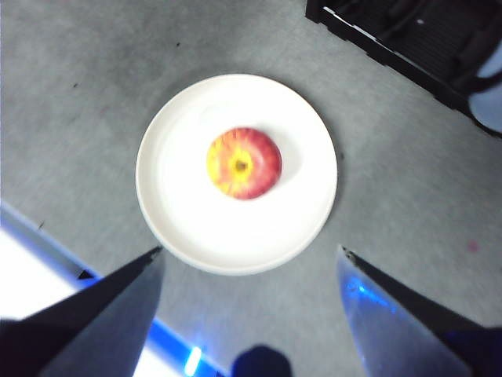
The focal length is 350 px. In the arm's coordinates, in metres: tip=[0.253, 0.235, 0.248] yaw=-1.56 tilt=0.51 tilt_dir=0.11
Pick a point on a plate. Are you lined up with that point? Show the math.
Plate: pixel (223, 235)
Spot straight below the gripper: (267, 243)
Error right in the image ~ -0.044 m
Error up in the image ~ 0.007 m
Image right, in the arm's axes = (cos(yaw), sin(yaw)) = (cos(-1.56), sin(-1.56)) = (0.011, -1.000)
Image up, in the arm's axes = (-sin(yaw), cos(yaw)) = (1.000, 0.011)
Move = error right * image right + error up * image up = -0.044 * (0.011, -1.000) + 0.007 * (1.000, 0.011) = (0.007, 0.044) m
Target = tip + move = (0.253, 0.235) + (0.007, 0.044) = (0.260, 0.279) m
Distance to move = sqrt(0.007**2 + 0.044**2) = 0.045 m
Lined up (within 0.02 m)? 0.045 >= 0.02, so no
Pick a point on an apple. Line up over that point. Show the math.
Apple: pixel (245, 161)
Spot straight below the gripper: (267, 243)
Error right in the image ~ -0.019 m
Error up in the image ~ 0.073 m
Image right, in the arm's axes = (cos(yaw), sin(yaw)) = (cos(-1.56), sin(-1.56)) = (0.011, -1.000)
Image up, in the arm's axes = (-sin(yaw), cos(yaw)) = (1.000, 0.011)
Move = error right * image right + error up * image up = -0.019 * (0.011, -1.000) + 0.073 * (1.000, 0.011) = (0.073, 0.020) m
Target = tip + move = (0.253, 0.235) + (0.073, 0.020) = (0.326, 0.255) m
Distance to move = sqrt(0.073**2 + 0.020**2) = 0.076 m
Lined up before the move (within 0.02 m)? 0.076 >= 0.02, so no
